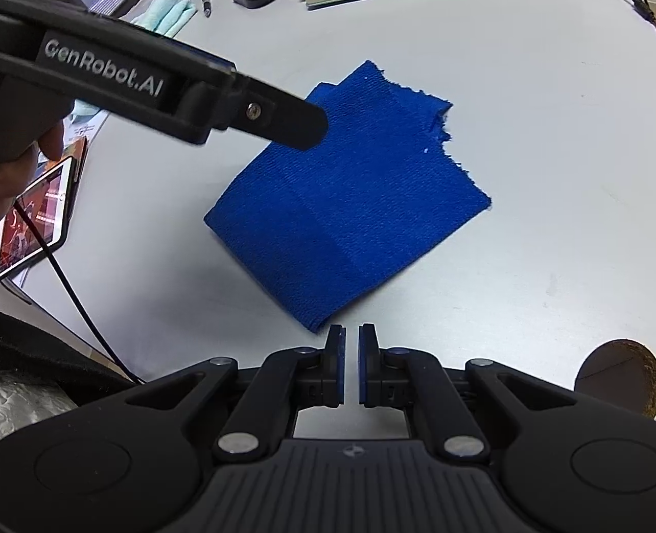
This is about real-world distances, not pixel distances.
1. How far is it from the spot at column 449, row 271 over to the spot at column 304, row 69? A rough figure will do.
25 cm
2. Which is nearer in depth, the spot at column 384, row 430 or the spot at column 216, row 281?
the spot at column 384, row 430
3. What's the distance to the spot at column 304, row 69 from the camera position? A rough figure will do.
34 cm
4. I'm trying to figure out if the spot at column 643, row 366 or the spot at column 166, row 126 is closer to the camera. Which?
the spot at column 166, row 126
